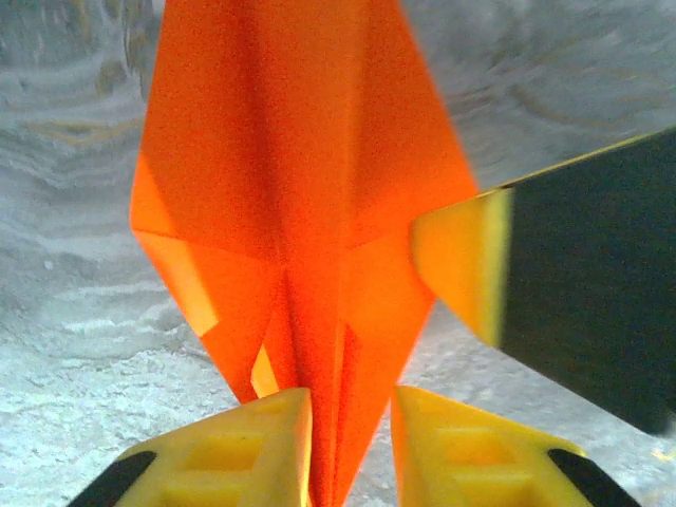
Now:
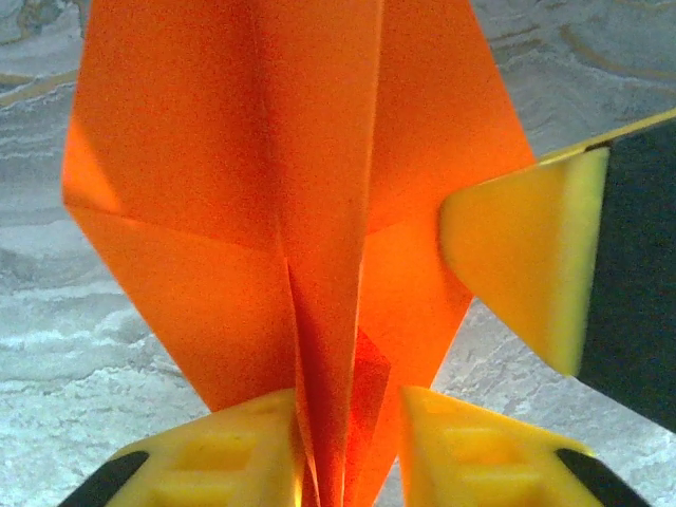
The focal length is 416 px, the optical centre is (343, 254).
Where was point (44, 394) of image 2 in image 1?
[97, 370]
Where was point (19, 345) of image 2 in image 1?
[80, 330]
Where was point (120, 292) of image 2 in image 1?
[161, 291]
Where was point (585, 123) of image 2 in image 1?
[532, 160]
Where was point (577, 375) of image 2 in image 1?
[498, 346]
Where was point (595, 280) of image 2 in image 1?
[505, 278]
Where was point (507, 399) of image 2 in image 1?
[472, 386]
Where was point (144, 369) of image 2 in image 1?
[176, 352]
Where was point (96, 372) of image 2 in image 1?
[138, 353]
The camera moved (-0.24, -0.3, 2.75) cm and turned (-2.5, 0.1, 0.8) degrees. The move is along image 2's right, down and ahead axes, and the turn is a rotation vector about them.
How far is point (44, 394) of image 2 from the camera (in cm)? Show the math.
Same point in image 1: (97, 370)
Lens distortion: small
Corrected for the turn = (97, 370) rotated by (2.5, -0.1, -0.8) degrees = (100, 354)
Shift in x = 100 - 44 = 56 px
Pixels from centre = 100 - 343 = -243 px
Depth = (focal length × move right - pixels from centre × move ahead) / shift = (416 × (-0.24) - (-243) × 2.75) / 56 = (-99.84 - (-668.25)) / 56 = 568.41 / 56 = 10.2 cm
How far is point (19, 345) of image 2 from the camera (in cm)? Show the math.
Same point in image 1: (80, 330)
Lens distortion: small
Corrected for the turn = (80, 330) rotated by (2.5, -0.1, -0.8) degrees = (82, 315)
Shift in x = 82 - 19 = 63 px
Pixels from centre = 82 - 343 = -261 px
Depth = (focal length × move right - pixels from centre × move ahead) / shift = (416 × (-0.24) - (-261) × 2.75) / 63 = (-99.84 - (-717.75)) / 63 = 617.91 / 63 = 9.8 cm
